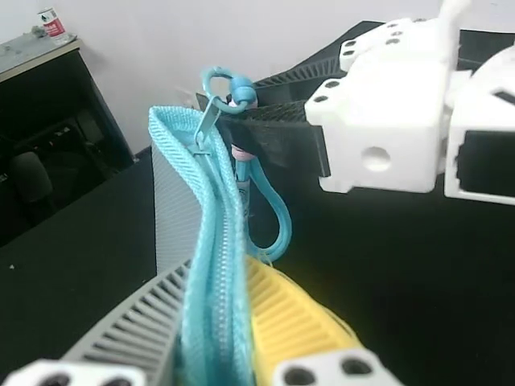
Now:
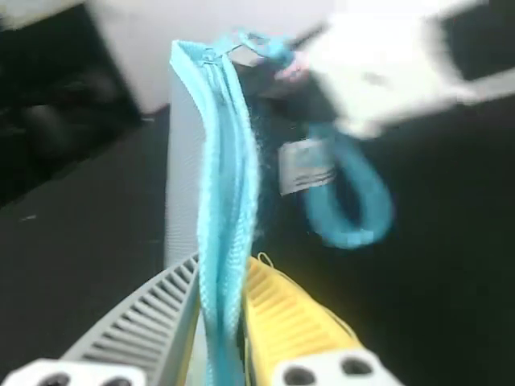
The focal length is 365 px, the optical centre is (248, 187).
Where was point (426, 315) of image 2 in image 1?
[388, 318]
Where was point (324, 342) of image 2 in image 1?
on the gripper
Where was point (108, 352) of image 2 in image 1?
on the gripper
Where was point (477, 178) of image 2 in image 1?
hidden
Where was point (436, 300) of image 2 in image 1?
[396, 302]
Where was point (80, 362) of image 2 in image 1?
on the gripper
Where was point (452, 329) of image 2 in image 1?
[413, 328]
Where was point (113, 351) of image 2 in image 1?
on the gripper
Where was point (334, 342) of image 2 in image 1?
on the gripper
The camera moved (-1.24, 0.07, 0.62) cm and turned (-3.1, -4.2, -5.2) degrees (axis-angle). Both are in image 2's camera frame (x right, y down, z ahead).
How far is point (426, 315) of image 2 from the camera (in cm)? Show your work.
In image 1: (388, 318)
Lens distortion: small
With the camera's turn undone = (388, 318) rotated by (3.1, 4.2, 5.2) degrees = (405, 313)
Shift in x = 405 - 426 = -21 px
Pixels from centre = 405 - 248 = 157 px
Depth = (focal length × move right - pixels from centre × move ahead) / shift = (365 × (-1.24) - 157 × 0.62) / (-21) = (-452.6 - 97.34) / (-21) = -549.94 / (-21) = 26.2 cm
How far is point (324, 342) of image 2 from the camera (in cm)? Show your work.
In image 1: it moves with the camera, so can't triangulate
Depth ≈ 8.2 cm
